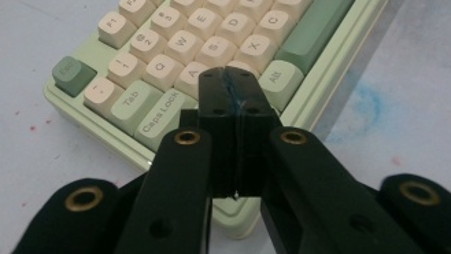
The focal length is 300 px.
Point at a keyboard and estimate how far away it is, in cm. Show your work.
Pixel: (267, 11)
Edges: (44, 88), (385, 3)
Apparent size = √((385 - 44)² + (88 - 3)²) = 351 px
Physical size ≈ 20.2 cm
Distance from the camera = focal length · physical size / apparent size = 300 · 20.2 / 351 = 17.3 cm
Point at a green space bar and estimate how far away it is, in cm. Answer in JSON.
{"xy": [299, 51], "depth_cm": 14.4}
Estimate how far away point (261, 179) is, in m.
0.09
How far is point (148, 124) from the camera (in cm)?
14.2
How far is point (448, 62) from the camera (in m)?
0.15
